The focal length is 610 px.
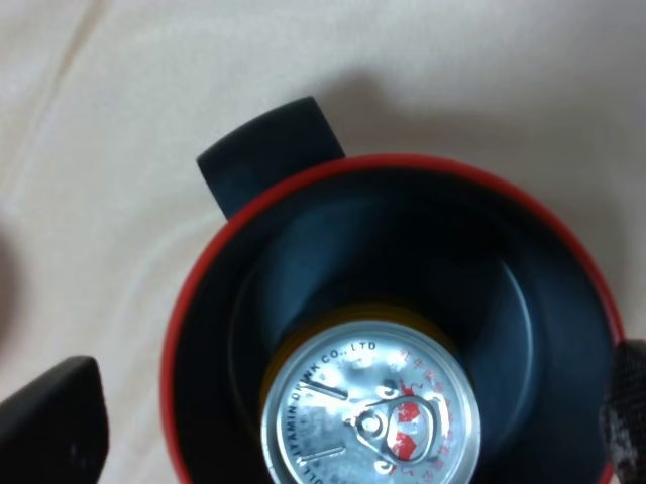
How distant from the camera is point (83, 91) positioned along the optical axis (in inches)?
9.80

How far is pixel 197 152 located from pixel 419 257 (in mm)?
98

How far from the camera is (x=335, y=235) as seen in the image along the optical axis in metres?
0.239

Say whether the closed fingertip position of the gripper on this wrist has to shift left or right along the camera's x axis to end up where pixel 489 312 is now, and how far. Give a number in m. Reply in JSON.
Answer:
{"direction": "right", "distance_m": 0.060}

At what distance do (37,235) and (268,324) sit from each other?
99mm

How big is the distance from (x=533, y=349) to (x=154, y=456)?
0.153m

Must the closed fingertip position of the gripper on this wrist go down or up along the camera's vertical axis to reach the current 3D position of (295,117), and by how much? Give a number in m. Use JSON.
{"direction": "up", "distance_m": 0.073}

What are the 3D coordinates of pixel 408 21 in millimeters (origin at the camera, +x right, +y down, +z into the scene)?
(32, -90, 248)

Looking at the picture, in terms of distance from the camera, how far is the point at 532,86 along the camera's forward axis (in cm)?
24.6

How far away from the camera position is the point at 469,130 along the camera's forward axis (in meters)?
0.245

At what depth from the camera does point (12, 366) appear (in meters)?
0.244

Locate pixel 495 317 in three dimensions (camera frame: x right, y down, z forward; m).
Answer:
(0.065, 0.028, 0.241)

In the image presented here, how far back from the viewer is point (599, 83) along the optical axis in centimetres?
24.6

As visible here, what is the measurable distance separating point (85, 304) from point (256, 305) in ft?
0.226

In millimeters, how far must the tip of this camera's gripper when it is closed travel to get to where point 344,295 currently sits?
114

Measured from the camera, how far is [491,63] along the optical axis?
24.7 cm

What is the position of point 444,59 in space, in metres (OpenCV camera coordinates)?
(0.047, -0.074, 0.247)

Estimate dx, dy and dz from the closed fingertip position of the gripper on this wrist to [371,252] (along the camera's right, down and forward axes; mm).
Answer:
(14, -27, 117)

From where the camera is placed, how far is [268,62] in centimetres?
24.8

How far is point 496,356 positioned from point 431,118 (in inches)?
3.84

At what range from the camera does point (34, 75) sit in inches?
9.79

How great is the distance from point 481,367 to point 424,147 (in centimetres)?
9.0
